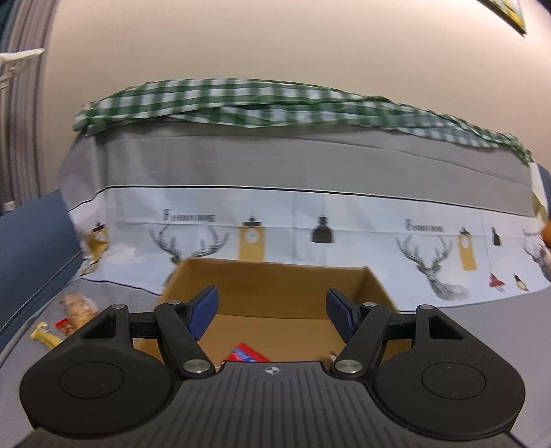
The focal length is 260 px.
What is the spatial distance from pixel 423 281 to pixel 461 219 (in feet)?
0.837

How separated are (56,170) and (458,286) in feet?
4.667

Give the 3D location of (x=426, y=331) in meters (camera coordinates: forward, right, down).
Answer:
(0.067, 0.049, 0.032)

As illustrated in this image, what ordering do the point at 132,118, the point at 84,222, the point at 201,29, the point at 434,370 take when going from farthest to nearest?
the point at 201,29
the point at 132,118
the point at 84,222
the point at 434,370

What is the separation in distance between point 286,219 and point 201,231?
20.6 cm

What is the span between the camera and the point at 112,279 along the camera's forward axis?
1.485 feet

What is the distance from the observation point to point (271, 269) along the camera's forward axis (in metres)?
0.365

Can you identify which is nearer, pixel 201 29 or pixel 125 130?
pixel 125 130

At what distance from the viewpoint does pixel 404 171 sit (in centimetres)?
61.4

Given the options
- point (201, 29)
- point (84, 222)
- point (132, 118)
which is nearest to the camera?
point (84, 222)

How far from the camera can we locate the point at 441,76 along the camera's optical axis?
0.659 meters

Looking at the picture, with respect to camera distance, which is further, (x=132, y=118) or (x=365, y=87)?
(x=365, y=87)

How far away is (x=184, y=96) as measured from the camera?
54.8cm

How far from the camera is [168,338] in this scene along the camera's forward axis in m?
0.068

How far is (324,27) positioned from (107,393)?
915 millimetres

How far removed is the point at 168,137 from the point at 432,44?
0.967 metres

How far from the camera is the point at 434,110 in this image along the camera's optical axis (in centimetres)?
69.6

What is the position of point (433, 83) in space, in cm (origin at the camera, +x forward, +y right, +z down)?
(66.8, 57.0, -52.5)

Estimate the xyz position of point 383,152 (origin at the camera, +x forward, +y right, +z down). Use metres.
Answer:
(0.606, 0.288, -0.208)

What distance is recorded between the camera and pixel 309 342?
358mm

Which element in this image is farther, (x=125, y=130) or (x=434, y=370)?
(x=125, y=130)

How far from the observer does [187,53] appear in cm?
62.9

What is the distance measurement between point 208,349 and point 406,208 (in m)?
0.580
